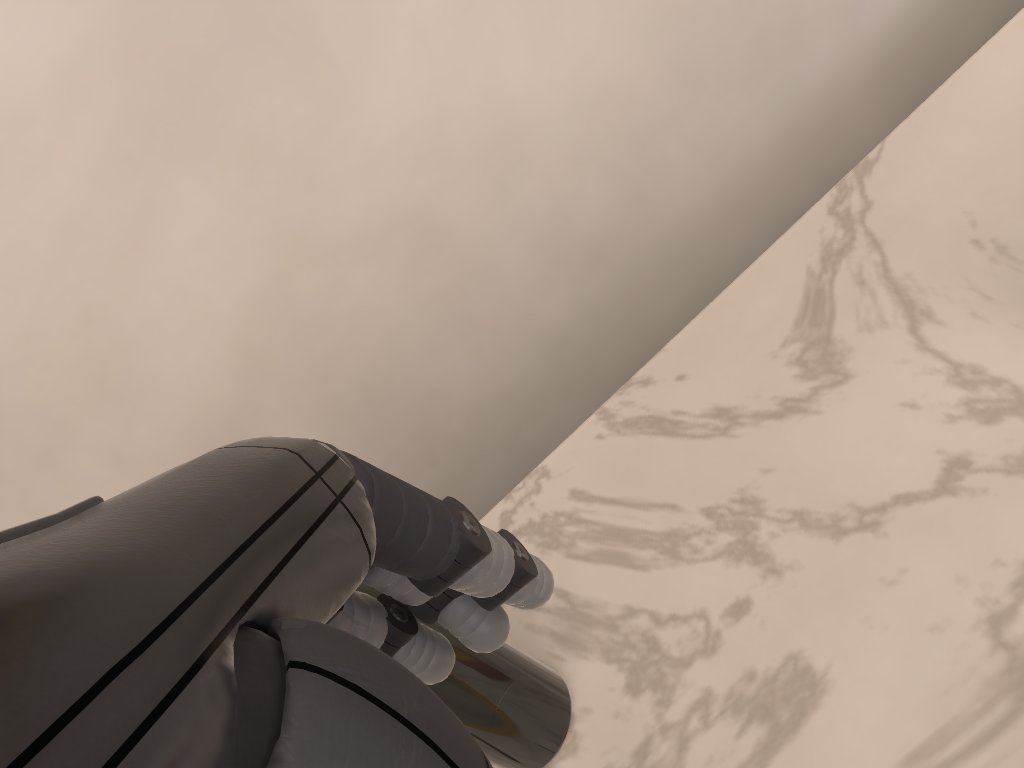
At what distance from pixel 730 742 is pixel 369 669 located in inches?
20.06

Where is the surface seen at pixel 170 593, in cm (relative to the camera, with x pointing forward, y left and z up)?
(6.9, 2.9, -1.8)

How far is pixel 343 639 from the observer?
7.9 cm

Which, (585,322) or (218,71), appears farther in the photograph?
(585,322)

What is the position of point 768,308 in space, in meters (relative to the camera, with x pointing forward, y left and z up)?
(0.716, -0.223, 0.066)

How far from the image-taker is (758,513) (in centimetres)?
60.4

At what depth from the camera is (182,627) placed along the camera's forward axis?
67 millimetres

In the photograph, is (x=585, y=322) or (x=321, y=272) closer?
(x=321, y=272)

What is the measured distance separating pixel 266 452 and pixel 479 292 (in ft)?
2.791

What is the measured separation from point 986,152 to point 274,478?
0.716 meters

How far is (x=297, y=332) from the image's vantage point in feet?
2.969

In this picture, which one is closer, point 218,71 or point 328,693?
point 328,693

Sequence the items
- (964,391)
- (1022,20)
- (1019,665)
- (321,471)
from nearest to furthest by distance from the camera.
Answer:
(321,471), (1019,665), (964,391), (1022,20)

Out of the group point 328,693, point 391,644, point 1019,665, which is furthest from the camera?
point 1019,665

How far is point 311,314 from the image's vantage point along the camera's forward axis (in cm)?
90.0

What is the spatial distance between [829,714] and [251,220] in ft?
2.211

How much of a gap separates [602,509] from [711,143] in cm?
47.3

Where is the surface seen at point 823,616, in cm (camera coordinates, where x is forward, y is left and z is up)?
(52.7, -19.9, -14.9)

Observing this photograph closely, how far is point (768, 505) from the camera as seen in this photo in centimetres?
60.2

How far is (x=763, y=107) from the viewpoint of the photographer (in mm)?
941

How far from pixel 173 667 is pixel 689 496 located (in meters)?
0.620

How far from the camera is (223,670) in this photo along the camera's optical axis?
0.068 meters

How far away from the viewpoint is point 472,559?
0.484 ft
